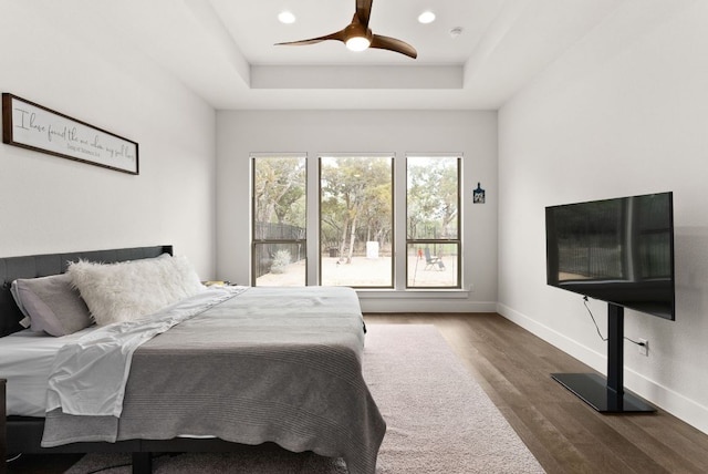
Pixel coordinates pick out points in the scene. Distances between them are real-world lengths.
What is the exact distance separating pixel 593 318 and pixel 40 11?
4.61 m

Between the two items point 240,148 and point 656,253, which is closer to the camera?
point 656,253

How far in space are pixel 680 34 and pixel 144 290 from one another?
391 centimetres

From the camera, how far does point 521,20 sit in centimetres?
317

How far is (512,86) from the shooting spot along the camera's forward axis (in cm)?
453

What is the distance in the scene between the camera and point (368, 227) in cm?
557

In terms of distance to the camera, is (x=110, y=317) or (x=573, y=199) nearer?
(x=110, y=317)

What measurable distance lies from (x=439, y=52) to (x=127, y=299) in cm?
392

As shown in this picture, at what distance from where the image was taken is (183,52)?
3.62 meters

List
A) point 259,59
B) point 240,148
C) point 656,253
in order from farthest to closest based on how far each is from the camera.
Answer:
point 240,148, point 259,59, point 656,253

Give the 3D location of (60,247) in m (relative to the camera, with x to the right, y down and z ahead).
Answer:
(-1.98, 0.07, 2.59)

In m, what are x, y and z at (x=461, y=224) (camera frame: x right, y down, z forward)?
(1.54, -0.18, 5.48)

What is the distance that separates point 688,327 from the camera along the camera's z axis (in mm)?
2432

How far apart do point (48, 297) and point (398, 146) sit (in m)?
4.30

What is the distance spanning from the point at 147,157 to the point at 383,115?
3068 millimetres

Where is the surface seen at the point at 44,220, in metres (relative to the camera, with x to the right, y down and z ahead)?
(-1.99, -0.10, 2.47)

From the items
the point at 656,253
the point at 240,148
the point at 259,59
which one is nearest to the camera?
the point at 656,253

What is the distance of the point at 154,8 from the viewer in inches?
115

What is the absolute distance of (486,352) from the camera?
3727 mm

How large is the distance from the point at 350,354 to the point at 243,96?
13.1 feet

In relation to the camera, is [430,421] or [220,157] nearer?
[430,421]

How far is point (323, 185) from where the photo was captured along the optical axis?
552 centimetres

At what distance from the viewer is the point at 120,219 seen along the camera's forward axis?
10.6 ft
